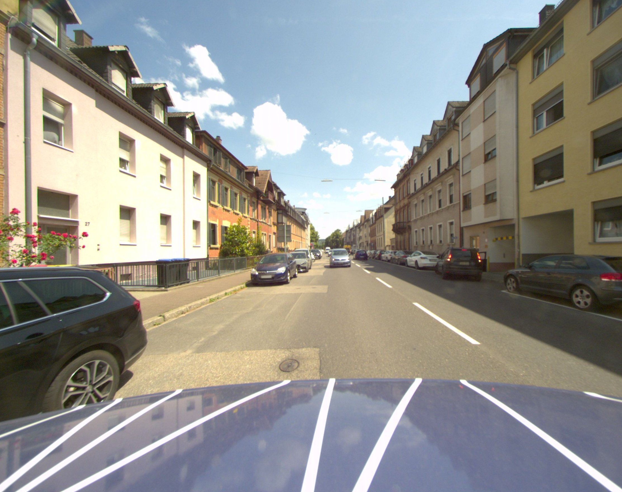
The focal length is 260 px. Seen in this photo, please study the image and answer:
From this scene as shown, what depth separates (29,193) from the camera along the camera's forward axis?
833 cm

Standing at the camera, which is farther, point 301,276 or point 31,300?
point 301,276

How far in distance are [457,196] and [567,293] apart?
51.6 feet

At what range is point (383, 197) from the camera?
49.1 meters

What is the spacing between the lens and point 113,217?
11292 mm

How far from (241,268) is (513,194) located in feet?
55.1

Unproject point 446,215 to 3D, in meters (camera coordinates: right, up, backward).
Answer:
(12.29, 2.73, -22.11)

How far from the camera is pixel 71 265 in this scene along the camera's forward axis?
9.63 meters

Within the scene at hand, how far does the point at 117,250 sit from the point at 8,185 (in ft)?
13.2

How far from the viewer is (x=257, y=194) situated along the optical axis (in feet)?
98.0

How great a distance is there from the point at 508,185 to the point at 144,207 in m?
19.1

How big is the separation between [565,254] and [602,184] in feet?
17.9

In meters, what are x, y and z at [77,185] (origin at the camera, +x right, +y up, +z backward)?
(-8.08, 2.10, -9.72)

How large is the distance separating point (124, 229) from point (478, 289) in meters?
15.6

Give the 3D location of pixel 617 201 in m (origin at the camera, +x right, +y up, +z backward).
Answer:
(10.98, 1.61, -8.24)

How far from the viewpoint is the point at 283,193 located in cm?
4360

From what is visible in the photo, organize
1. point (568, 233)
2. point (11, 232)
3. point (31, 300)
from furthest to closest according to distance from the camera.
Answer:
point (568, 233) → point (11, 232) → point (31, 300)

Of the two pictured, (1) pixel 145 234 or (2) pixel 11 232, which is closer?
(2) pixel 11 232

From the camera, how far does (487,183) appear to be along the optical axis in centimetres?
1508

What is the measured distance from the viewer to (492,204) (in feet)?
47.9

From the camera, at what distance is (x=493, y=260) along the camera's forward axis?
15653 mm

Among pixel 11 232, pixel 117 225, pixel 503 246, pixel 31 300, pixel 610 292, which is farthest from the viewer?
pixel 503 246

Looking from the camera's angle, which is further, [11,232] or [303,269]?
[303,269]
